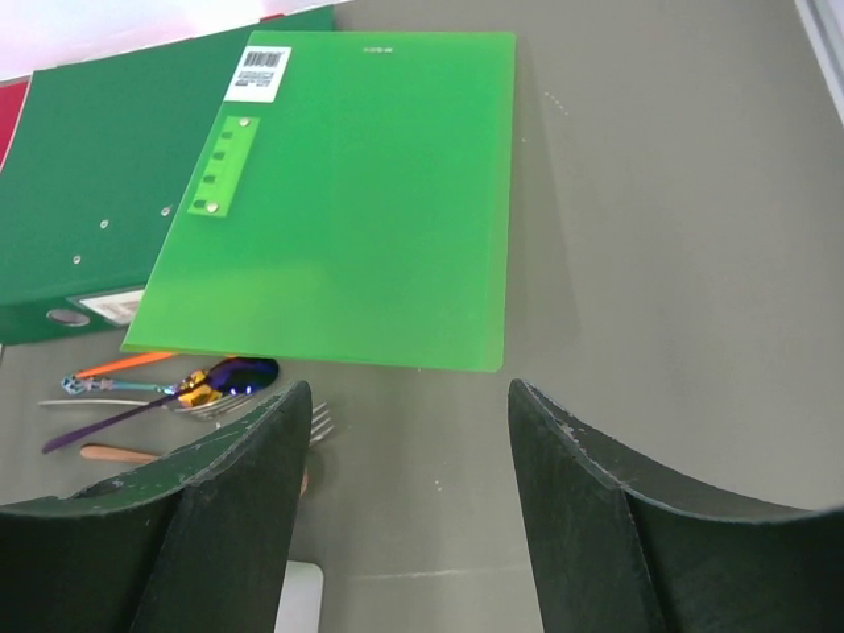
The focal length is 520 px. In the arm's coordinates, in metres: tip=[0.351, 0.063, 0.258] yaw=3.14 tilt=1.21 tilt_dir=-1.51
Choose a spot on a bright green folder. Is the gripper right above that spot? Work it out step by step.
Bright green folder: pixel (338, 234)
Going straight down, the gripper lands at: (472, 454)
Error right in the picture ≈ -0.081 m
Error up in the picture ≈ 0.142 m
Picture right, in the arm's axes = (cos(yaw), sin(yaw)) = (cos(3.14), sin(3.14)) = (-1.000, 0.002)
Picture up, in the arm's axes = (-sin(yaw), cos(yaw)) = (-0.002, -1.000)
Move = error right * picture right + error up * picture up = -0.081 * (-1.000, 0.002) + 0.142 * (-0.002, -1.000) = (0.081, -0.142) m
Target = tip + move = (0.351, 0.063) + (0.081, -0.142) = (0.432, -0.079) m
Length of the move = sqrt(0.081^2 + (-0.142)^2) = 0.163 m
Lined up (within 0.02 m)? 0.163 >= 0.02, so no
